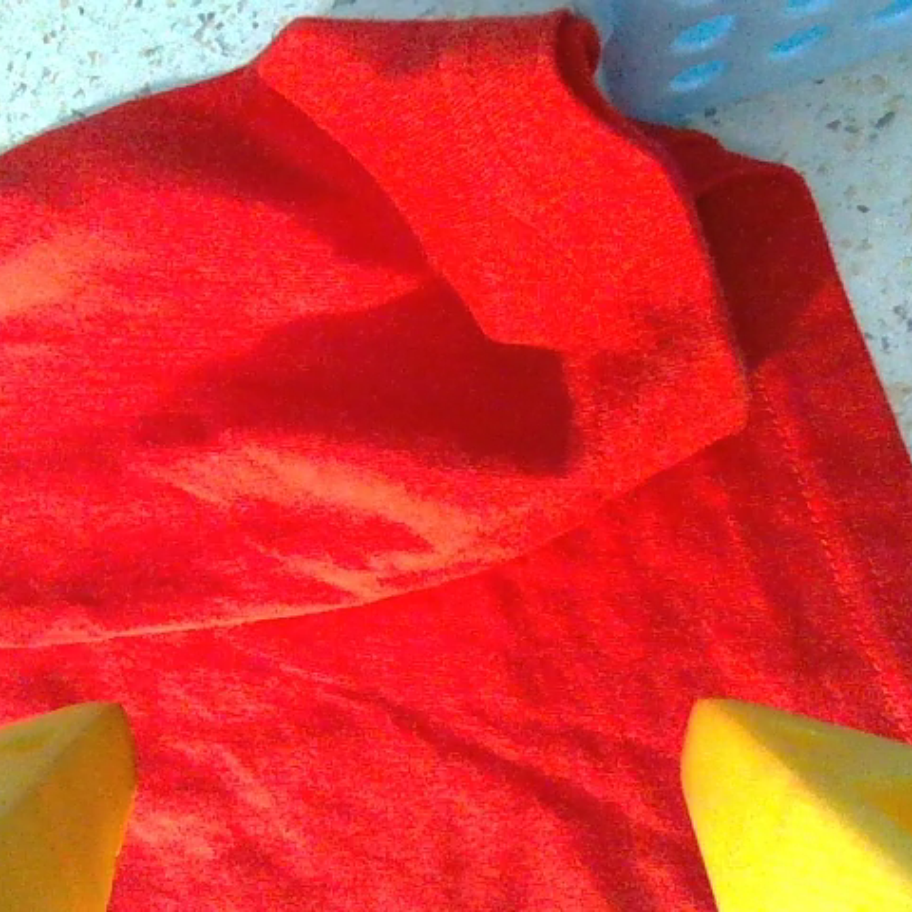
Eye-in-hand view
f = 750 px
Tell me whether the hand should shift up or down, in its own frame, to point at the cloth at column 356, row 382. up
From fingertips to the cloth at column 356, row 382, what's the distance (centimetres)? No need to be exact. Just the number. 8
